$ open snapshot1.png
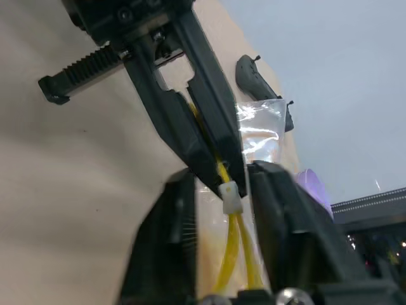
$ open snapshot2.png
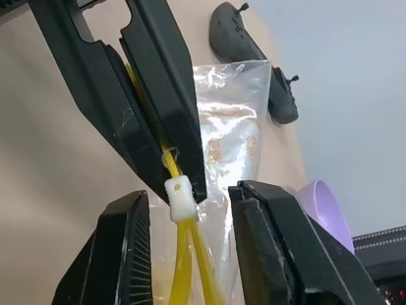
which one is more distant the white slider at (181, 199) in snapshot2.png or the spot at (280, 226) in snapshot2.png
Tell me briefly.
The white slider at (181, 199) in snapshot2.png is further.
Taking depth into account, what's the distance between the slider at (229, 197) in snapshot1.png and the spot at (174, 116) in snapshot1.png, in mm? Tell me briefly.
Straight line: 41 millimetres.
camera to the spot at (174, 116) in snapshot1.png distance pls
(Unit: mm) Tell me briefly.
It's 105 millimetres away.
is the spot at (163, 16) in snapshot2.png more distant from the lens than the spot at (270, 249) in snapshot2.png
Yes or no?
yes
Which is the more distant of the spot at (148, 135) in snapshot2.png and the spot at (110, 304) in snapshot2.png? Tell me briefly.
The spot at (148, 135) in snapshot2.png, I'd say.
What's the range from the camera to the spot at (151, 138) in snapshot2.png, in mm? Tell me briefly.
Roughly 108 millimetres.
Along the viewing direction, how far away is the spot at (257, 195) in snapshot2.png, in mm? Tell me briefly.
The spot at (257, 195) in snapshot2.png sits about 82 millimetres away.
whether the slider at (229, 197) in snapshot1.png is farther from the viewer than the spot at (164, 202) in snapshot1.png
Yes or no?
yes
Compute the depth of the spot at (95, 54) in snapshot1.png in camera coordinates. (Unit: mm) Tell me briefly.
About 120 millimetres from the camera.
